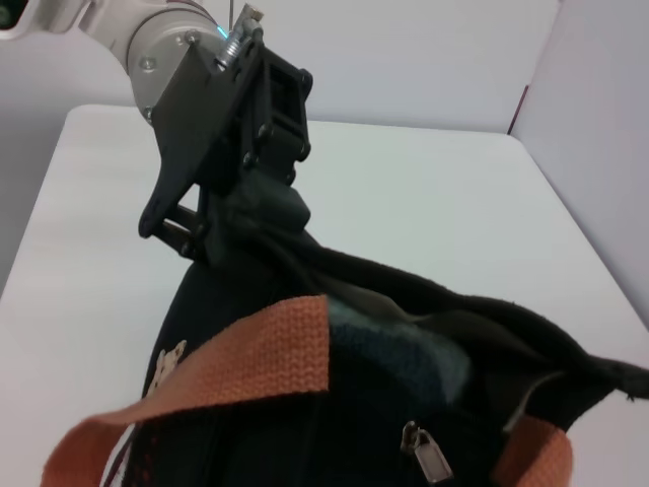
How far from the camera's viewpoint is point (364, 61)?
77.1cm

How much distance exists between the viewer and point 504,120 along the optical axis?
0.86 m

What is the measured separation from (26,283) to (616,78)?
24.00 inches

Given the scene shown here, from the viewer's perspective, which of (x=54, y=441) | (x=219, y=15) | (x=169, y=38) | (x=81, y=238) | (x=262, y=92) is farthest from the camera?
(x=219, y=15)

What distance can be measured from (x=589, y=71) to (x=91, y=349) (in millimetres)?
593

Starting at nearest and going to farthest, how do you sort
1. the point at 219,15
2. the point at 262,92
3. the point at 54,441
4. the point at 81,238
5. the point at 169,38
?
1. the point at 262,92
2. the point at 169,38
3. the point at 54,441
4. the point at 81,238
5. the point at 219,15

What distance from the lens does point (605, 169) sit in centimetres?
67.8

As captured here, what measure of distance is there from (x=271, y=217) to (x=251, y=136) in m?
0.03

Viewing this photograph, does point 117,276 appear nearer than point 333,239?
Yes

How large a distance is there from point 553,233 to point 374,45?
31.1cm

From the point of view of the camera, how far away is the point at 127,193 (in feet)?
2.07

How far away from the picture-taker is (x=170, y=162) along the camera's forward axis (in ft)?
0.80

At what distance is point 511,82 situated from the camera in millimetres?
818

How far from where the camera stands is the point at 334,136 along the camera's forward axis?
0.79 metres

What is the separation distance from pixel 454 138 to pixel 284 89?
0.64 m

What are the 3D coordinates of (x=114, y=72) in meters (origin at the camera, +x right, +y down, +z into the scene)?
(-0.256, -0.203, 0.729)

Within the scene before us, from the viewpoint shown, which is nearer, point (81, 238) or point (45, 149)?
point (81, 238)

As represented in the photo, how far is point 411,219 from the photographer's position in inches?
26.53

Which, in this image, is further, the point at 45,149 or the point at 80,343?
the point at 45,149

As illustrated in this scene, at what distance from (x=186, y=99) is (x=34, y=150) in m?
0.61

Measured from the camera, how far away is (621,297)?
2.067ft

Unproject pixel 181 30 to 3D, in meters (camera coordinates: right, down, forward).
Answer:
(-0.069, -0.098, 0.283)

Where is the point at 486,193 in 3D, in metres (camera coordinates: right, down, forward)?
(0.186, -0.062, 0.740)
